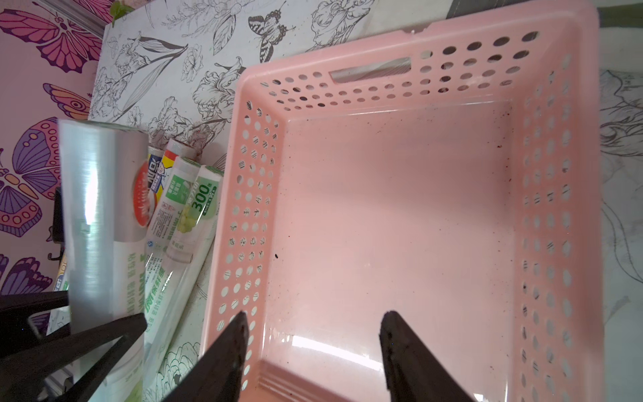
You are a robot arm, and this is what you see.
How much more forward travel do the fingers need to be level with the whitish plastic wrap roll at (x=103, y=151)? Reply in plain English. To be level with the whitish plastic wrap roll at (x=103, y=151), the gripper must still advance 75 millimeters.
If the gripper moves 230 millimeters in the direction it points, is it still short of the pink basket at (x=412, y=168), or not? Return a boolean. False
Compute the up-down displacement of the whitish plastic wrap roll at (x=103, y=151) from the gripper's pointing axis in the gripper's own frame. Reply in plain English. The gripper-frame vertical offset from the gripper line to the whitish plastic wrap roll at (x=103, y=151) comes out to 48 millimeters up.
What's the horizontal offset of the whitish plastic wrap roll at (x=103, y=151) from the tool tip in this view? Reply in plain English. Laterally, the whitish plastic wrap roll at (x=103, y=151) lies away from the gripper tips by 134 millimeters left.
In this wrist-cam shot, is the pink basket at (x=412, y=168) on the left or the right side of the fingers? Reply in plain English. In this image, the pink basket at (x=412, y=168) sits on the gripper's right.
